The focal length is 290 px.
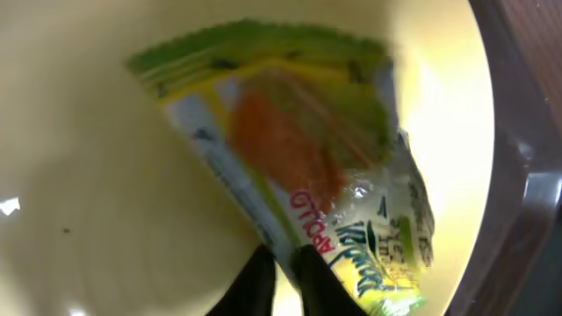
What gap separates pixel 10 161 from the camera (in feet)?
0.199

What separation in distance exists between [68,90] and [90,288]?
0.172ft

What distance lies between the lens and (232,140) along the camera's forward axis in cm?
8.2

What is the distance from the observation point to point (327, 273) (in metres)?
0.070

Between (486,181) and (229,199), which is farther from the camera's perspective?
(486,181)

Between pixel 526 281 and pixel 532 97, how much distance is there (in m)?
0.144

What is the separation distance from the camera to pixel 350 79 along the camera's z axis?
95mm

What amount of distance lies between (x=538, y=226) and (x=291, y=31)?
0.763ft

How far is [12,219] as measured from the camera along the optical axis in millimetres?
64

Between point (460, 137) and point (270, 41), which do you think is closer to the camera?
point (270, 41)

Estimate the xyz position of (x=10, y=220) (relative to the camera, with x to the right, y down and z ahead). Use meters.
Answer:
(-0.062, 0.014, 0.064)

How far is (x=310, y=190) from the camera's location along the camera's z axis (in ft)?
0.299

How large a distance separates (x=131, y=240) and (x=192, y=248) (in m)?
0.018

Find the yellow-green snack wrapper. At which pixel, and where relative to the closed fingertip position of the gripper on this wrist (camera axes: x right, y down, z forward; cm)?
(306, 158), offset (0.8, -3.4, -0.6)

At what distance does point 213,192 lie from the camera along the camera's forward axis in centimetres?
8.6

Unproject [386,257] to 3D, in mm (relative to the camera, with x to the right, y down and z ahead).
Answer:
(38, 37, 105)

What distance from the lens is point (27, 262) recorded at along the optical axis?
0.224 ft

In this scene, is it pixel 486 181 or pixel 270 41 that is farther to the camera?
pixel 486 181

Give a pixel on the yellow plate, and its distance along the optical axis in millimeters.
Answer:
[88, 175], 70 millimeters
